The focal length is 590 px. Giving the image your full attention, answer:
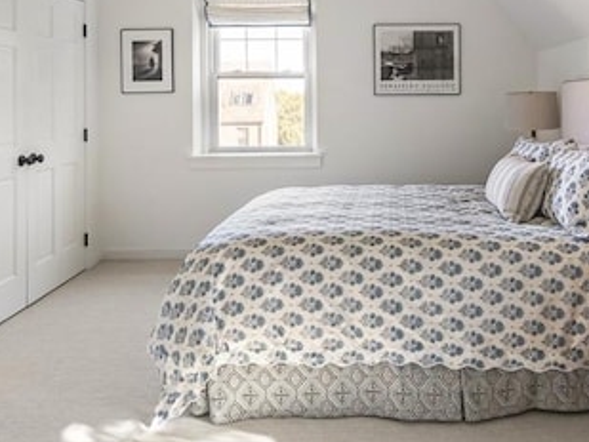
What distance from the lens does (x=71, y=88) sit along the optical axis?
13.9 feet

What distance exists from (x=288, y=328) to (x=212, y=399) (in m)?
0.40

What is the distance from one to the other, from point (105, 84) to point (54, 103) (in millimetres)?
681

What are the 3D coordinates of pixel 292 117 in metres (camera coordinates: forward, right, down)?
(4.75, -0.01, -0.86)

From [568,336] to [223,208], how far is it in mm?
3033

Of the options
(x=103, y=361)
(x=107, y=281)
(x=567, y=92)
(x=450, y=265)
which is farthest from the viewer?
(x=107, y=281)

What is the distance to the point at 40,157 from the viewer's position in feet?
12.7

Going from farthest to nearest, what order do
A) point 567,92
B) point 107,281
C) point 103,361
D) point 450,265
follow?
point 107,281
point 567,92
point 103,361
point 450,265

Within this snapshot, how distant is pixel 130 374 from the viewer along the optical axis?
112 inches

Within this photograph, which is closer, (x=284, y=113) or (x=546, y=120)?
(x=546, y=120)

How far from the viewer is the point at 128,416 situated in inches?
97.5

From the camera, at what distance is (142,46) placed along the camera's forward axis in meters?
4.55

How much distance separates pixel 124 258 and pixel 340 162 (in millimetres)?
1826

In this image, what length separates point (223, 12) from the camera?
457 centimetres

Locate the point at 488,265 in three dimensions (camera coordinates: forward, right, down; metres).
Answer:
(2.20, 0.74, 0.17)

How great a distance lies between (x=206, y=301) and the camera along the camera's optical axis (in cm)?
234

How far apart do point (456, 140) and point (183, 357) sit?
291cm

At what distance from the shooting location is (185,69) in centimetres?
456

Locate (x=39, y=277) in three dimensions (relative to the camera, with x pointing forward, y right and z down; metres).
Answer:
(3.99, -1.59, 0.33)

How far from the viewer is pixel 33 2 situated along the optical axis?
3.66 metres

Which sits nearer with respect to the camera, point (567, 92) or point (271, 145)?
point (567, 92)

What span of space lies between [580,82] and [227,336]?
100 inches
